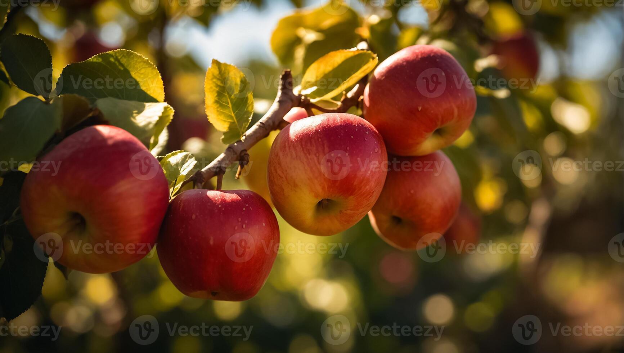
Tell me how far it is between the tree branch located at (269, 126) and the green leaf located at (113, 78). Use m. 0.09 meters
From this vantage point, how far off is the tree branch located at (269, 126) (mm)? 334 millimeters
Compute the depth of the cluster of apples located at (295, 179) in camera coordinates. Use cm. 31 centimeters
